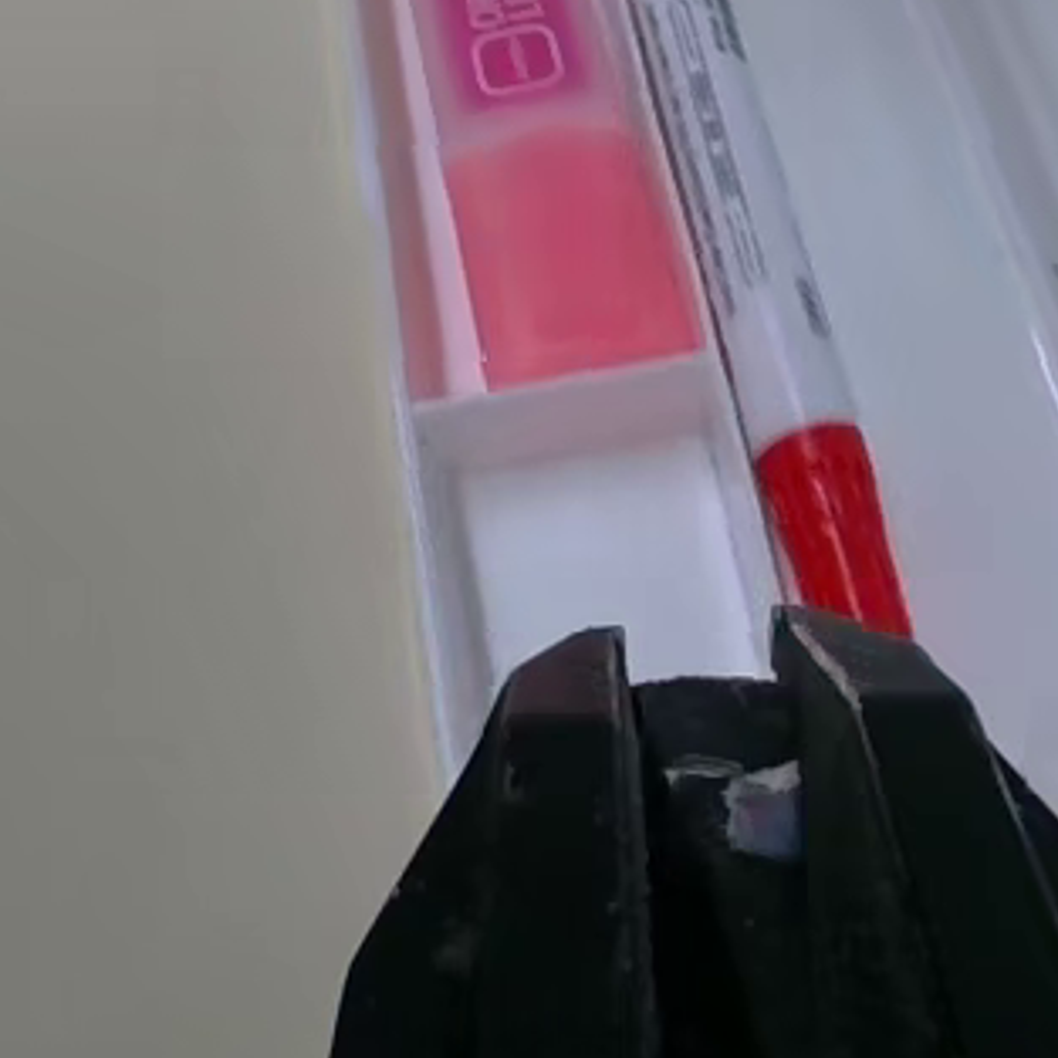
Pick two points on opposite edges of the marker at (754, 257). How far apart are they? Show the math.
True span: about 1.3 cm
Endpoints: (701, 271), (802, 245)
Span in the image = sqrt((802 - 701)^2 + (271 - 245)^2) = 104 px
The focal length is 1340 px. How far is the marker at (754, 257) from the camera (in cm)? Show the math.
Depth = focal length * true span / span in the image = 1340 * 1.3 / 104 = 16.8 cm
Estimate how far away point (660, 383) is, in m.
0.161
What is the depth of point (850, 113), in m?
0.191
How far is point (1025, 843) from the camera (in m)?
0.068
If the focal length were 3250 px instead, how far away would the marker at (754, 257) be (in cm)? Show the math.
Depth = focal length * true span / span in the image = 3250 * 1.3 / 104 = 40.6 cm
